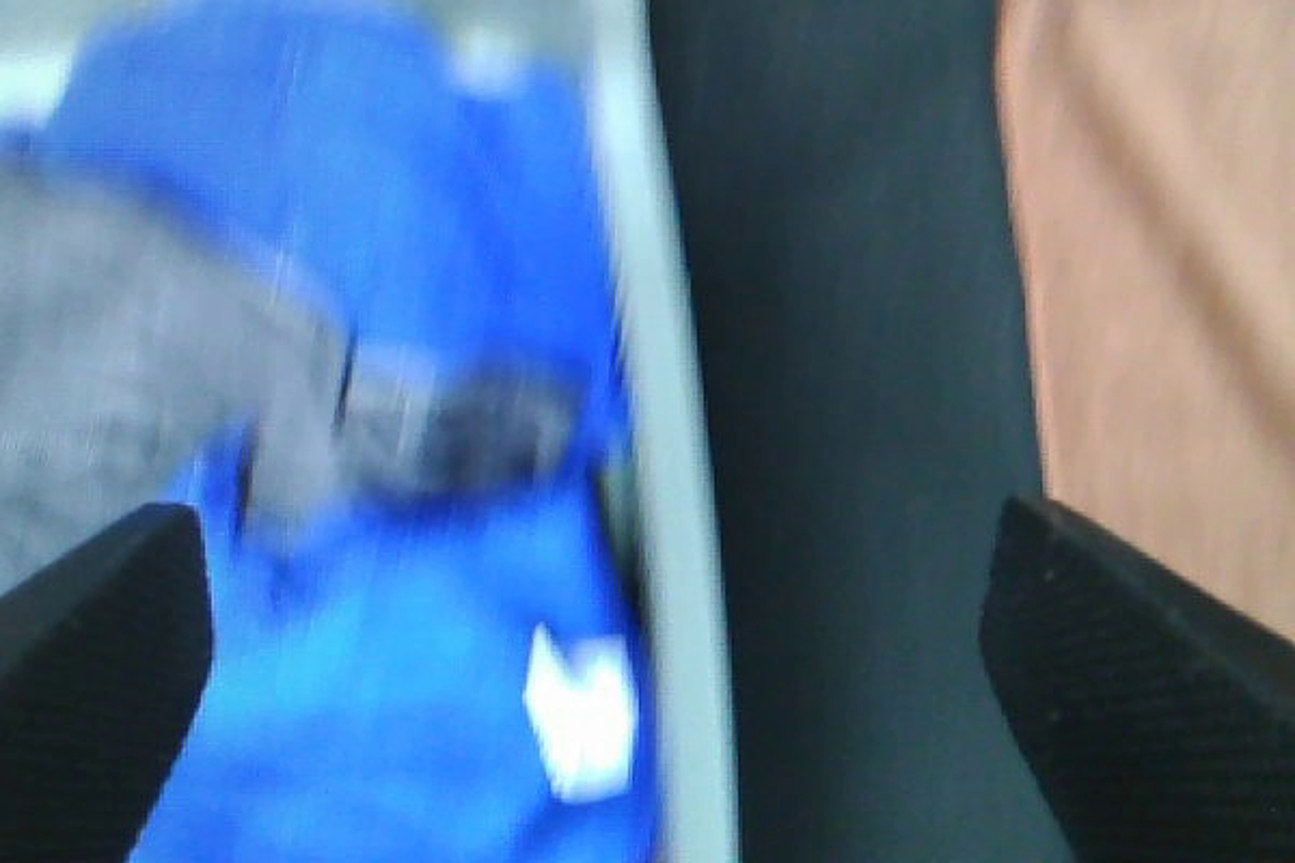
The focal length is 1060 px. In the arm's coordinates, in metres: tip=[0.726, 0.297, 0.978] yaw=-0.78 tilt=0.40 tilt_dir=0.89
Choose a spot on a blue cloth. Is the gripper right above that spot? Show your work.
Blue cloth: at (346, 195)
Where the gripper would land: (613, 435)
Gap right in the image ≈ -0.076 m
Gap up in the image ≈ 0.065 m
Image right, in the arm's axes = (cos(yaw), sin(yaw)) = (cos(-0.78), sin(-0.78)) = (0.711, -0.703)
Image up, in the arm's axes = (-sin(yaw), cos(yaw)) = (0.703, 0.711)
Move = gap right × image right + gap up × image up = -0.076 × (0.711, -0.703) + 0.065 × (0.703, 0.711) = (-0.008, 0.100) m
Target = tip + move = (0.726, 0.297) + (-0.008, 0.100) = (0.718, 0.397) m
Distance to move = √((-0.008)² + 0.100²) = 0.100 m
Lined up (within 0.02 m)? 0.100 ≥ 0.02, so no
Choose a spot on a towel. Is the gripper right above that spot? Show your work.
Towel: at (1166, 259)
Where the gripper would land: (613, 435)
Gap right in the image ≈ 0.187 m
Gap up in the image ≈ 0.057 m
Image right, in the arm's axes = (cos(yaw), sin(yaw)) = (cos(-0.78), sin(-0.78)) = (0.711, -0.703)
Image up, in the arm's axes = (-sin(yaw), cos(yaw)) = (0.703, 0.711)
Move = gap right × image right + gap up × image up = 0.187 × (0.711, -0.703) + 0.057 × (0.703, 0.711) = (0.173, -0.091) m
Target = tip + move = (0.726, 0.297) + (0.173, -0.091) = (0.899, 0.206) m
Distance to move = √(0.173² + (-0.091)²) = 0.195 m
Lined up (within 0.02 m)? 0.195 ≥ 0.02, so no
